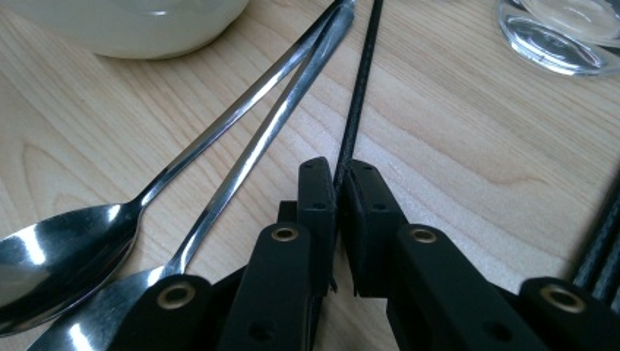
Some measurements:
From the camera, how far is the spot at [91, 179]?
12 cm
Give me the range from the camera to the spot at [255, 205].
11 cm
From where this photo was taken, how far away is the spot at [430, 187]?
11 cm
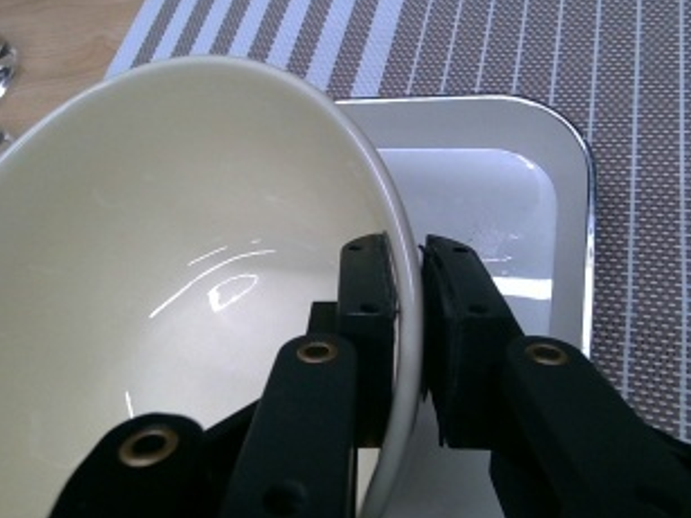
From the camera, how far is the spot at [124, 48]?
26 cm
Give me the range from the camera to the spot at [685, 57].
15 cm
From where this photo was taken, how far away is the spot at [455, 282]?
8 cm
